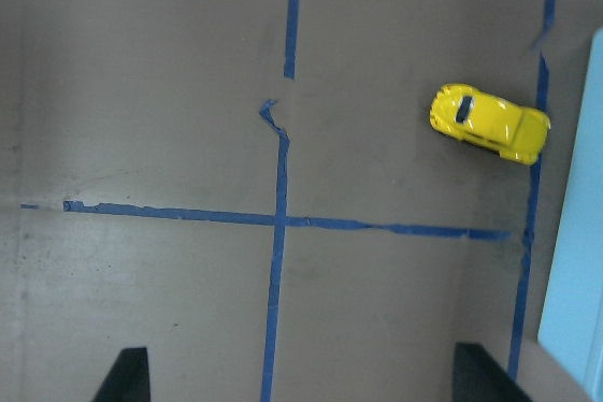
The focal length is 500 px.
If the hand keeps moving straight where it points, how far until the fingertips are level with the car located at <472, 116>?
approximately 283 millimeters
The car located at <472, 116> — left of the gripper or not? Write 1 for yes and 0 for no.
0
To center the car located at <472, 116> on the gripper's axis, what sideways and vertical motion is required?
right by 172 millimeters, then up by 85 millimeters
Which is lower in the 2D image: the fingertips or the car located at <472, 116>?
the fingertips
